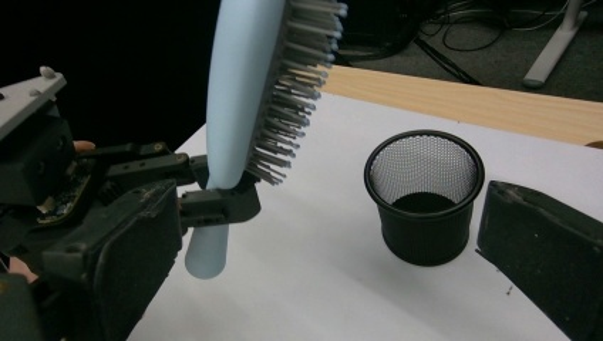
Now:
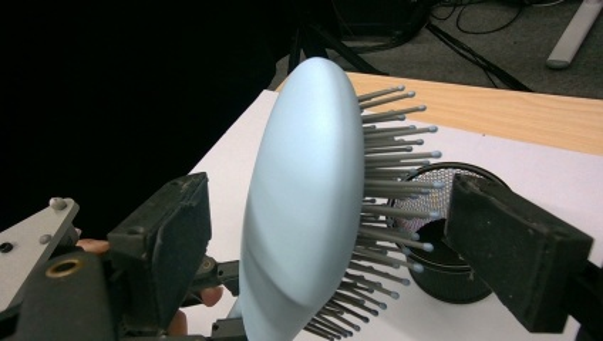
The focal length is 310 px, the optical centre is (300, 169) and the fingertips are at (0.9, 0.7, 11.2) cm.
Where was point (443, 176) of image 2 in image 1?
[422, 145]
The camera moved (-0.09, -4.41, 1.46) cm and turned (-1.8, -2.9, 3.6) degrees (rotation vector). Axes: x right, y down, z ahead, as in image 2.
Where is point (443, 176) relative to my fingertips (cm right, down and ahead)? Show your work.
Same point in image 1: (422, 145)
Lens distortion: small
Corrected for the turn = (422, 145) rotated by (1.8, 2.9, -3.6) degrees = (439, 126)
Disparity in y = 126 − 176 = -50 px
Pixels from centre = 126 − 169 = -43 px
Depth = (focal length × move down − pixels from centre × move ahead) / disparity = (310 × (-4.41) − (-43) × 1.46) / (-50) = (-1367.1 − (-62.78)) / (-50) = -1304.32 / (-50) = 26.1 cm
Right of the camera = (x − centre x) × depth / focal length = (443 − 300) × 26.1 / 310 = 12.0 cm
Down from the camera = (y − centre y) × depth / focal length = (176 − 169) × 26.1 / 310 = 0.6 cm
From the fingertips = (right, down, depth) − fingertips = (12.0, 0.6, 26.1) − (0.9, 0.7, 11.2) = (11.1, -0.1, 14.9) cm
Would closing now pinch that exact spot? no
